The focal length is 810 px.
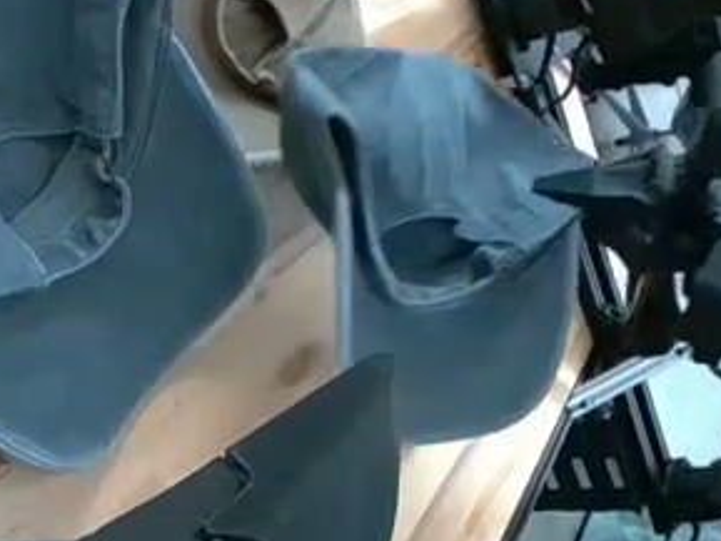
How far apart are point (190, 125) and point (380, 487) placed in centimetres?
31.0

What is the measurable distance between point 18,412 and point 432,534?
1.081ft

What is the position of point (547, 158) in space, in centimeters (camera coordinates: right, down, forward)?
(10.9, -6.6, 46.2)

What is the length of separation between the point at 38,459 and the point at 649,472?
70.1 centimetres

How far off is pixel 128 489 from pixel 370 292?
141 mm

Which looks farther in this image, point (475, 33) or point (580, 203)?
point (475, 33)

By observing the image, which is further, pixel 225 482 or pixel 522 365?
pixel 522 365

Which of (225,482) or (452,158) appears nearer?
(225,482)

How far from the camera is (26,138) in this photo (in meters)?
0.367

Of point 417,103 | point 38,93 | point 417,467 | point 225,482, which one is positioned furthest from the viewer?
point 417,467

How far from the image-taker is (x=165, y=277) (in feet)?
1.303

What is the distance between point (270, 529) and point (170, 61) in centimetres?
32.8

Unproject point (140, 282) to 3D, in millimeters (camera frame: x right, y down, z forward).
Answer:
(-94, 5, 390)

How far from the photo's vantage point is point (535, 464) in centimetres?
70.7

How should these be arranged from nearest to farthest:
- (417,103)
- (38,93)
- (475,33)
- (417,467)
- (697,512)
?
1. (38,93)
2. (417,103)
3. (417,467)
4. (475,33)
5. (697,512)

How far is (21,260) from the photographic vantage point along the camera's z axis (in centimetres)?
34.0

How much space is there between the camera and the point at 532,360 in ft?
1.387

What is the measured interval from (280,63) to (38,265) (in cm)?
19.6

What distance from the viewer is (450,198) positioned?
42.8cm

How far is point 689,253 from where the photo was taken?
421 mm

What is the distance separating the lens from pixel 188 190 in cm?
39.2

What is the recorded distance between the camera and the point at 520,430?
2.280ft

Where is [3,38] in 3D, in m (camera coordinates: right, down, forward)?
(-0.139, -0.093, 0.361)
